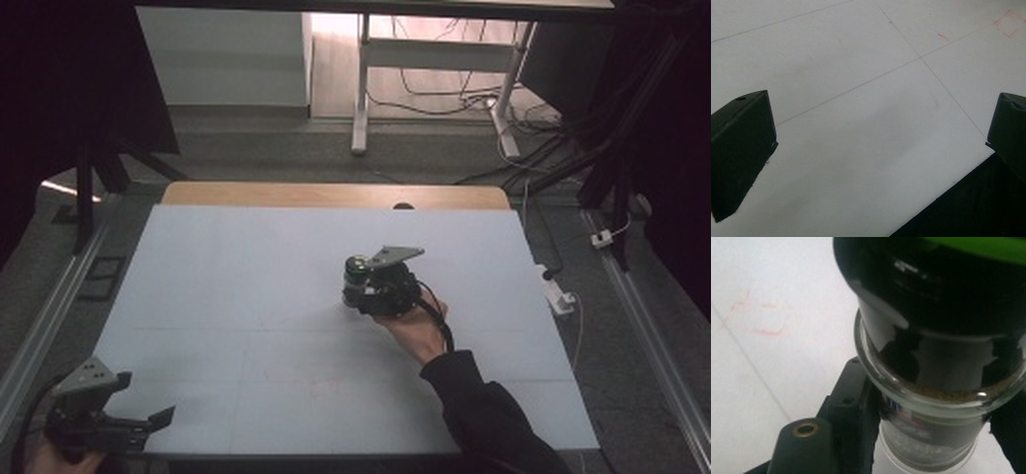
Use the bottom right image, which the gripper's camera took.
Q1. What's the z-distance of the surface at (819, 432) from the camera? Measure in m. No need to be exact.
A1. 0.07m

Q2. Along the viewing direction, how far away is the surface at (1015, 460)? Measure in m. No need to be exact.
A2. 0.08m

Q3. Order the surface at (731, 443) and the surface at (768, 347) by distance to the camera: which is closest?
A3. the surface at (731, 443)

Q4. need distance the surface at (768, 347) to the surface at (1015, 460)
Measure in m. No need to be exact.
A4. 0.16m

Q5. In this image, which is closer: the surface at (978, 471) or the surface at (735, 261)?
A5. the surface at (978, 471)

